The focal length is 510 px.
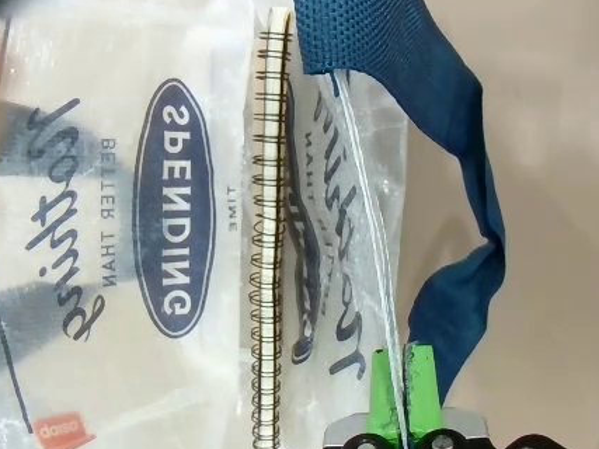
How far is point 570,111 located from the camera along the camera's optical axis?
0.903 feet

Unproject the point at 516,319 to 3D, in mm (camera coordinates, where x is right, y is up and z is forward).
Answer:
(135, -58, 293)

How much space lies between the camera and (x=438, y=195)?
0.305 meters

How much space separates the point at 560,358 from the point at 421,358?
21.2 cm

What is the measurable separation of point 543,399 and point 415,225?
141 mm

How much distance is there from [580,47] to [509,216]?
118 millimetres

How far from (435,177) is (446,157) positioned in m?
0.014

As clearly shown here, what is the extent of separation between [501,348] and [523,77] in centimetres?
17.1

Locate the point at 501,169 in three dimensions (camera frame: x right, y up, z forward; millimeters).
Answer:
(122, 35, 293)

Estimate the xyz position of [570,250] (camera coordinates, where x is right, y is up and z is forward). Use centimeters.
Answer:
(16.4, -1.4, 28.0)

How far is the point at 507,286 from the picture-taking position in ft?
0.964

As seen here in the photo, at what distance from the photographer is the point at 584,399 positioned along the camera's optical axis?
0.277 m

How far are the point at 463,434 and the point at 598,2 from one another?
29.2 centimetres

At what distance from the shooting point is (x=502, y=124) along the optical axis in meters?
0.291

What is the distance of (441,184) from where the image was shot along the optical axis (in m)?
0.304

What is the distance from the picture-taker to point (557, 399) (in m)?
0.283

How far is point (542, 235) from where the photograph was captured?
0.936 feet

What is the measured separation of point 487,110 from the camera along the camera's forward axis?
0.295m
